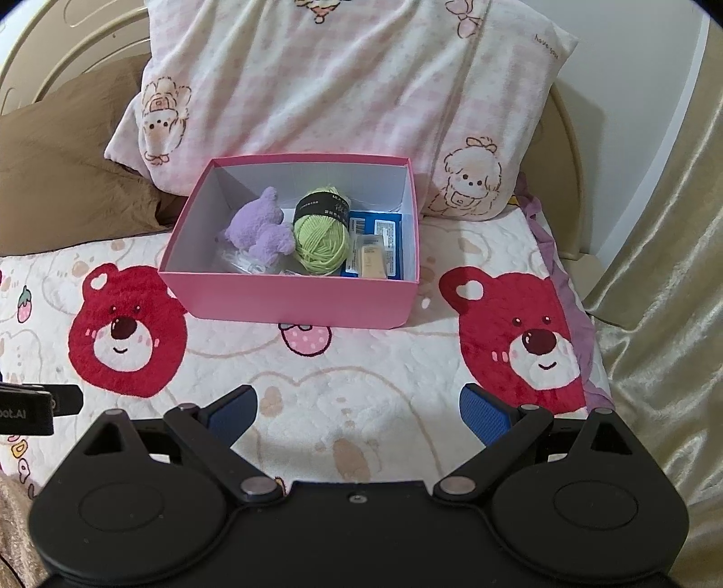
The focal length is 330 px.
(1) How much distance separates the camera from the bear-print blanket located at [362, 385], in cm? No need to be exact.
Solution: 39 centimeters
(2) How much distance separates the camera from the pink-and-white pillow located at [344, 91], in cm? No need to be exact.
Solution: 42 centimeters
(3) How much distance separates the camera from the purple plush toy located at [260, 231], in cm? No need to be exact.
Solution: 42 centimeters
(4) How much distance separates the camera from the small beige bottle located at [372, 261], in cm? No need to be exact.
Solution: 43 centimeters
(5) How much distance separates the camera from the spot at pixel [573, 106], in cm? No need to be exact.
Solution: 59 centimeters
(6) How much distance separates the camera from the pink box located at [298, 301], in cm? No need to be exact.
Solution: 39 centimeters
